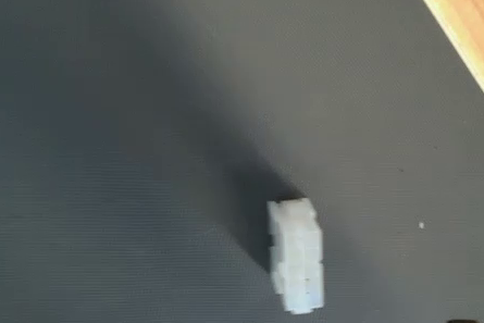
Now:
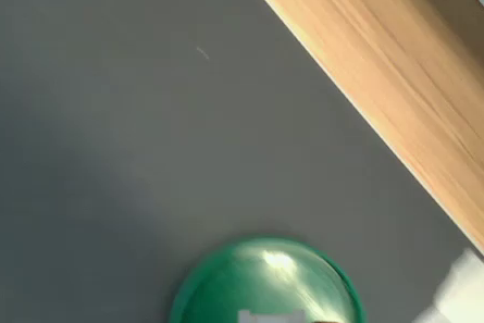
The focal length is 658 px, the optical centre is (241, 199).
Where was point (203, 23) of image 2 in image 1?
[465, 189]
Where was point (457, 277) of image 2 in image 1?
out of view
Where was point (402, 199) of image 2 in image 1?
out of view
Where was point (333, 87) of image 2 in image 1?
out of view
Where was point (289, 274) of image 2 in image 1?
out of view
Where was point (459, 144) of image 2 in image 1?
out of view
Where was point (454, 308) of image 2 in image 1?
out of view
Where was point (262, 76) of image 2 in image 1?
out of view
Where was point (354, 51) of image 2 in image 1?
out of view
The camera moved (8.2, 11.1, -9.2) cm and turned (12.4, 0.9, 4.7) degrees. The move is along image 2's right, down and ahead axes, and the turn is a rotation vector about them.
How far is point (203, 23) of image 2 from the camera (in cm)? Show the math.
Same point in image 1: (465, 189)
Lens distortion: small
Corrected for the turn = (465, 189) rotated by (-12.4, -0.9, -4.7) degrees = (462, 314)
Disparity in y = 314 - 23 = 291 px
Pixels from centre = 314 - 199 = 115 px
Depth = (focal length * move down - pixels from centre * move ahead) / disparity = (658 * 11.1 - 115 * (-9.2)) / 291 = (7303.8 - (-1058)) / 291 = 8361.8 / 291 = 28.7 cm
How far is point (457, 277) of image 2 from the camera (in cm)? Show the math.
Same point in image 1: out of view, so can't triangulate
Depth ≈ 31.3 cm
